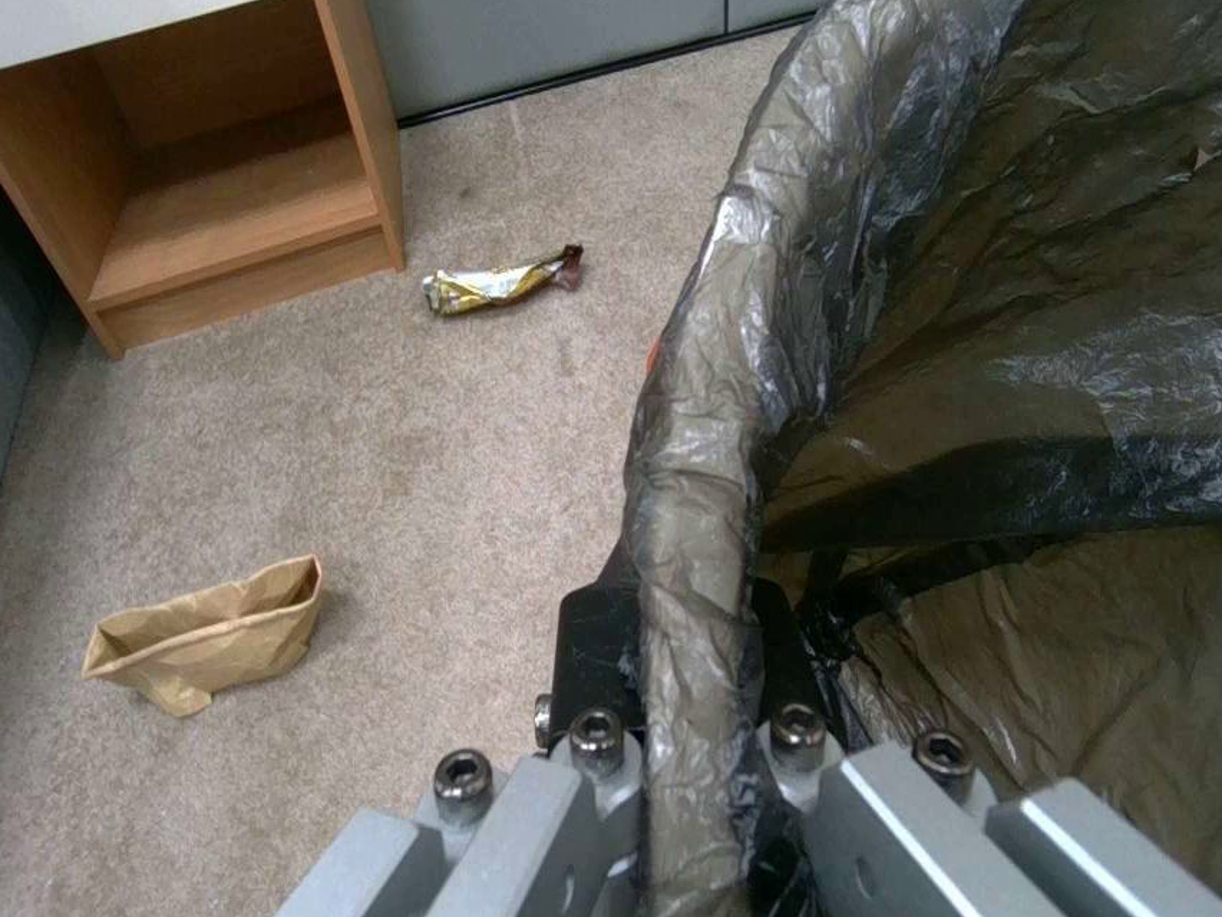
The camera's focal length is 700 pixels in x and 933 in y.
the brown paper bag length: 19.5 centimetres
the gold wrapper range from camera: 91.9 centimetres
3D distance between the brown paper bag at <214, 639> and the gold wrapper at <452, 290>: 44.4 centimetres
